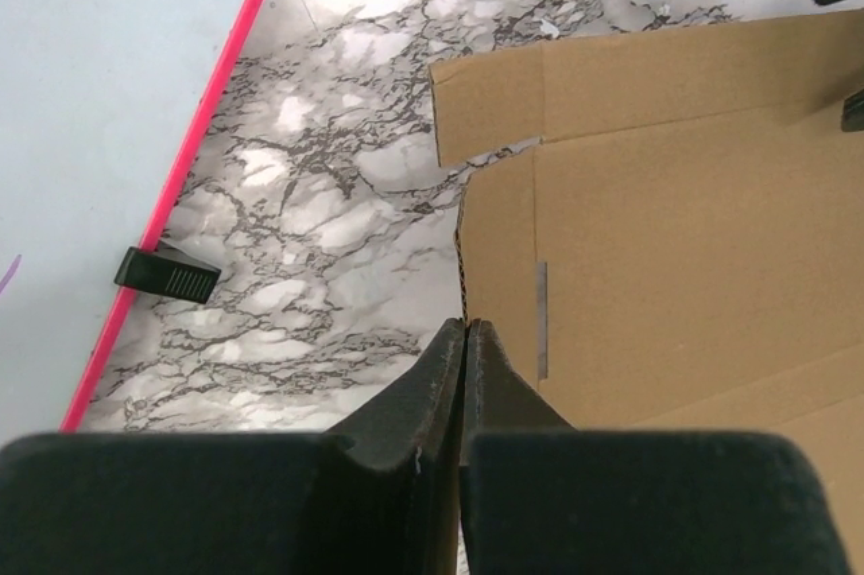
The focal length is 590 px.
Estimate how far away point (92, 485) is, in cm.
3.2
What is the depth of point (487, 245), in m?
0.180
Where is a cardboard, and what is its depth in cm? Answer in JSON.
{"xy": [704, 259], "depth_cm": 22.1}
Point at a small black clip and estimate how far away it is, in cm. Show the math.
Location: (165, 272)
Edges: (161, 296), (175, 248)
Size in the image = √((175 − 161)² + (296 − 248)²) = 50 px
Physical size ≈ 1.7 cm
Distance from the camera = focal length × physical size ÷ size in the image = 590 × 1.7 ÷ 50 = 20.1 cm
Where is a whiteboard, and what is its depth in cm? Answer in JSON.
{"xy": [77, 16], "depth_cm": 15.6}
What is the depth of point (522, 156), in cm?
17.3
